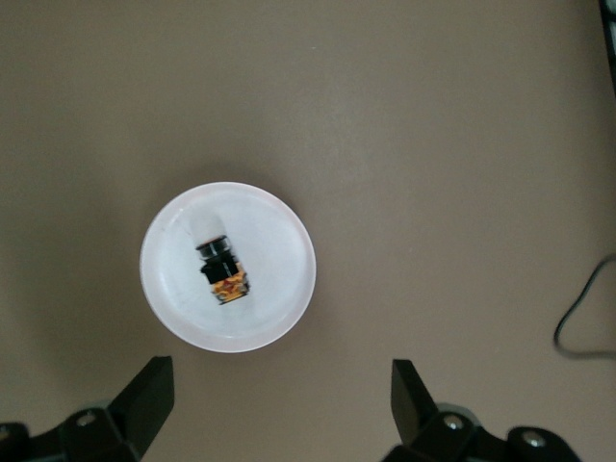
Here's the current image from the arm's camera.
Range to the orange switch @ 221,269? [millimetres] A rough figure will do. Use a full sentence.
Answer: Seen from the camera, the orange switch @ 221,269 lies at a depth of 378 mm.
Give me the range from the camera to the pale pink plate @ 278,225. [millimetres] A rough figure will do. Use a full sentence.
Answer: In camera coordinates, the pale pink plate @ 278,225 has a depth of 396 mm.
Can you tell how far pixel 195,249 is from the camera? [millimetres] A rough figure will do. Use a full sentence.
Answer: The camera depth at pixel 195,249 is 401 mm.
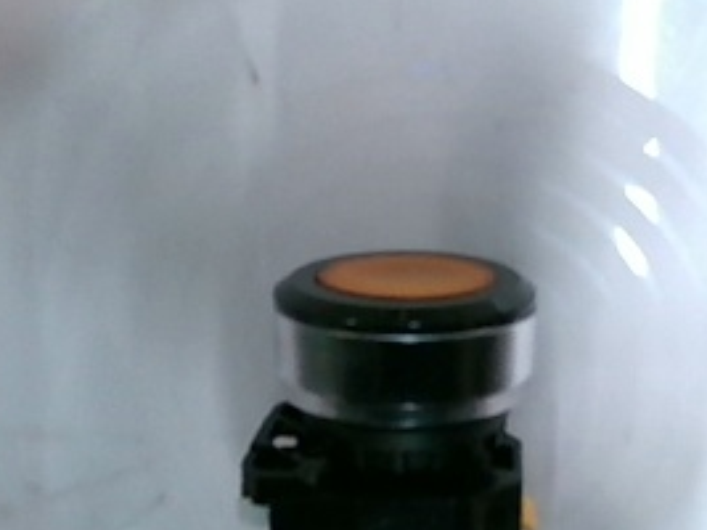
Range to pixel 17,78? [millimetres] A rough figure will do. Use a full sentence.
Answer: Seen from the camera, pixel 17,78 lies at a depth of 154 mm.
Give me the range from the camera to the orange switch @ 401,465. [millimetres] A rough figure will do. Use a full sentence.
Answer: In camera coordinates, the orange switch @ 401,465 has a depth of 125 mm.
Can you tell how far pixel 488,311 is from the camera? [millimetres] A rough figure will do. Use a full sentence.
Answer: The camera depth at pixel 488,311 is 126 mm.
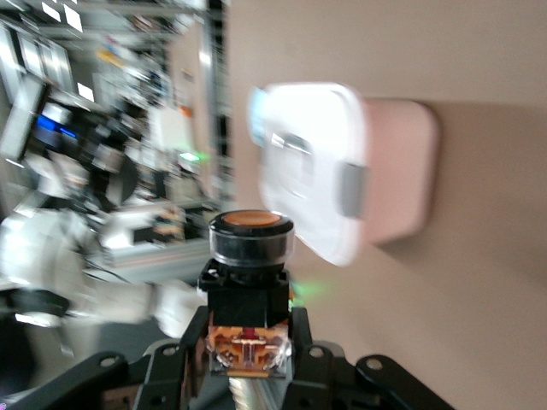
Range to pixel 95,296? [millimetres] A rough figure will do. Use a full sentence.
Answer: Seen from the camera, pixel 95,296 lies at a depth of 804 mm.
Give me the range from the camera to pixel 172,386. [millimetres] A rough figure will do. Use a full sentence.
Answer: In camera coordinates, pixel 172,386 has a depth of 94 mm.
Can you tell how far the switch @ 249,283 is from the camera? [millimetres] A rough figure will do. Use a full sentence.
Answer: The camera depth at the switch @ 249,283 is 128 mm.
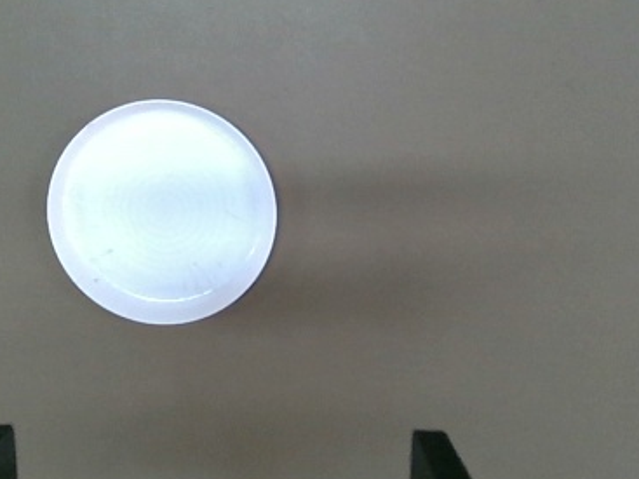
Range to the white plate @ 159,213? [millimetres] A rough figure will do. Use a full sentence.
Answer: Seen from the camera, the white plate @ 159,213 lies at a depth of 543 mm.
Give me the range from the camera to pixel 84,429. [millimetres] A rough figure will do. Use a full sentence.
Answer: In camera coordinates, pixel 84,429 has a depth of 584 mm.
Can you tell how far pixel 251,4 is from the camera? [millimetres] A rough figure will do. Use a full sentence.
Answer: The camera depth at pixel 251,4 is 514 mm.
